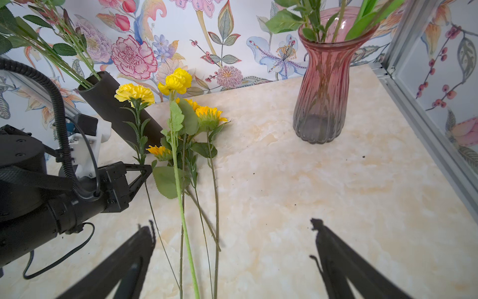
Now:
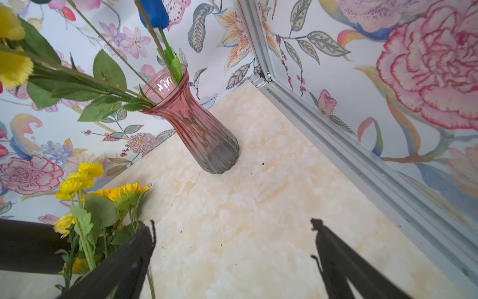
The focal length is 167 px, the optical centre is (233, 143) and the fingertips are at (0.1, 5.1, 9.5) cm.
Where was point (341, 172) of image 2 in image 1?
[467, 209]
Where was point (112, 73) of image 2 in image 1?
out of view
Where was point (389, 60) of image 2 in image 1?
out of view
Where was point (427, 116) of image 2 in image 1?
out of view
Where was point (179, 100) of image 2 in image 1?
[341, 53]
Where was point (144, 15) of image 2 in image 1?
out of view
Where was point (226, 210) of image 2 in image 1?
[308, 178]
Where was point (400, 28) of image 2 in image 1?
out of view
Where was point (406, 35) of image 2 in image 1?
out of view
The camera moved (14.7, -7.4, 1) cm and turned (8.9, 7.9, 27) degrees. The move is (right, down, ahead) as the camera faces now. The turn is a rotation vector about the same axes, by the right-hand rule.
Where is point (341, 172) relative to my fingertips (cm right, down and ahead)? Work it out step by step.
Match in image 1: (467, 209)
Lens distortion: small
Without the rotation = (467, 209) rotated by (-8.9, -7.9, -27) degrees = (422, 130)
Disparity in x = 422 - 341 = 81 px
Pixels from centre = 422 - 233 = 189 px
Depth = (focal length * move right - pixels from centre * move ahead) / disparity = (167 * 14.7 - 189 * 1) / 81 = (2454.9 - 189) / 81 = 2265.9 / 81 = 28.0 cm
Right of the camera ~ 18.2 cm
Down from the camera ~ 4.5 cm
Offset = (right, down, depth) - fingertips = (18.2, 4.5, 28.0) - (0.1, 5.1, 9.5) = (18.1, -0.6, 18.5) cm
Between the fingers? no
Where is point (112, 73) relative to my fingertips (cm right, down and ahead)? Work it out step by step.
Match in image 1: out of view, so can't triangulate
Depth by eye ~ 21.2 cm
Right of the camera ~ -15.4 cm
Down from the camera ~ -8.2 cm
Offset = (right, down, depth) - fingertips = (-15.4, -8.2, 21.2) - (0.1, 5.1, 9.5) = (-15.5, -13.3, 11.7) cm
Between the fingers? no
